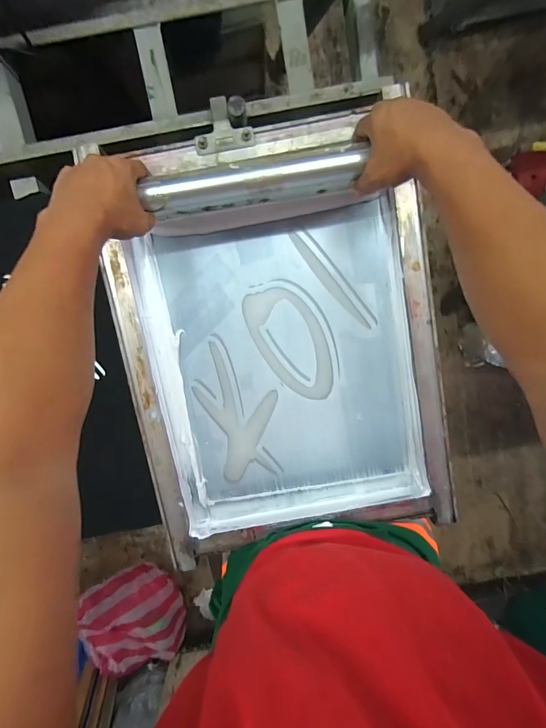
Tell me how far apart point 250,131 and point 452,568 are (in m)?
1.94

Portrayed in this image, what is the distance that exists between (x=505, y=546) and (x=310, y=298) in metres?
1.72

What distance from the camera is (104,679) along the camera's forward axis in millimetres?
1346

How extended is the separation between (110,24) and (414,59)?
1.17m

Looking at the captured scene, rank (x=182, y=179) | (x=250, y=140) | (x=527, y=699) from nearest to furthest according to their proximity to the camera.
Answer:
(x=527, y=699), (x=182, y=179), (x=250, y=140)

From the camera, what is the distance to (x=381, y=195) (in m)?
0.51

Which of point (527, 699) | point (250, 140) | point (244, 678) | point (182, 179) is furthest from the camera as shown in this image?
point (250, 140)

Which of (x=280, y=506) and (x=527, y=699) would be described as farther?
(x=280, y=506)

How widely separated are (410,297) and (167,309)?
38.0 cm

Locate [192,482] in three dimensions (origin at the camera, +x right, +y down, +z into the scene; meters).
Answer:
(-0.139, 0.203, 0.561)

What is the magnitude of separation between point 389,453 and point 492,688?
0.39m

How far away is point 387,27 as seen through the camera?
1.20 meters

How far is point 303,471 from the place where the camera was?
1.844 feet

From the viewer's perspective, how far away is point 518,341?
0.870 feet

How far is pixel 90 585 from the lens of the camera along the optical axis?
1.42m

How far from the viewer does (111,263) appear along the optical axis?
494mm

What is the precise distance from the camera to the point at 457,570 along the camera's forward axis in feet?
5.13

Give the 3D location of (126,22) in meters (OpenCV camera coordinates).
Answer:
(-0.216, -0.502, 0.494)

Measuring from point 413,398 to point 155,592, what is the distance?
1454 millimetres

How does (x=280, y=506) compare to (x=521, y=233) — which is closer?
(x=521, y=233)

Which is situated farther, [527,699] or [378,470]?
[378,470]

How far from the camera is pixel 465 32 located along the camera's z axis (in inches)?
48.52

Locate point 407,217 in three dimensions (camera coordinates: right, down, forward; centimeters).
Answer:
(19.9, -21.8, 49.2)
